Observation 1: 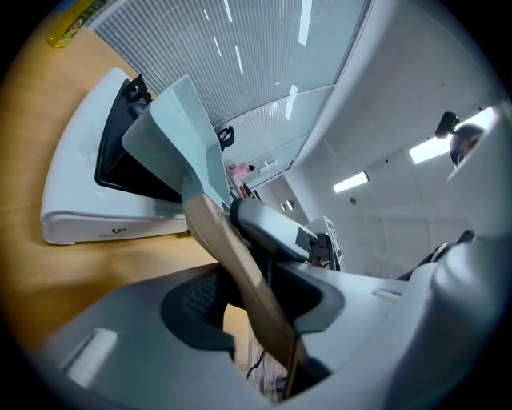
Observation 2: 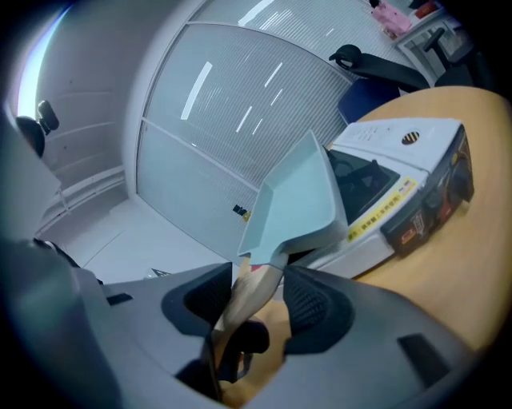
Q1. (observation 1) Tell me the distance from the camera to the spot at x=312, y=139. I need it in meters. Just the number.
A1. 2.23

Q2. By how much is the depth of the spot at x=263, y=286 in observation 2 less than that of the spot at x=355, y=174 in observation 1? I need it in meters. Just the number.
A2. 2.15

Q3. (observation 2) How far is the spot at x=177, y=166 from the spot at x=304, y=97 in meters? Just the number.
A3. 1.19

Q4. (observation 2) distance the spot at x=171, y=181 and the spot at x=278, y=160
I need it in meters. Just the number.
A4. 1.08

